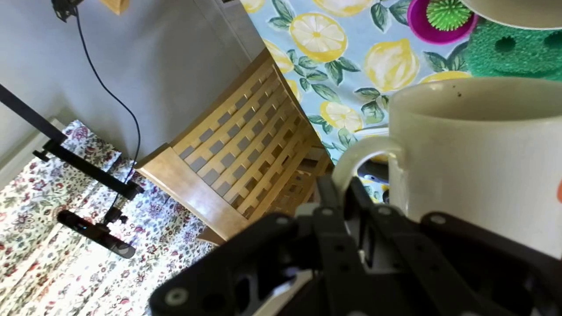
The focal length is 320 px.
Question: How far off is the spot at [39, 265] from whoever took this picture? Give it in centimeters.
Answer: 103.0 centimeters

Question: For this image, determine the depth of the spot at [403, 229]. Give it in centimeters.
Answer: 10.9 centimeters

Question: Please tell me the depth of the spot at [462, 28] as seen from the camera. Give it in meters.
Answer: 0.298 meters

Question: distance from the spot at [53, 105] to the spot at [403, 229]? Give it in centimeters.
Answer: 128.1 centimeters

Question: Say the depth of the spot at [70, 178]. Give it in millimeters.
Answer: 1082 millimeters

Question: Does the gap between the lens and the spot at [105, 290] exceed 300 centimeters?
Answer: nope

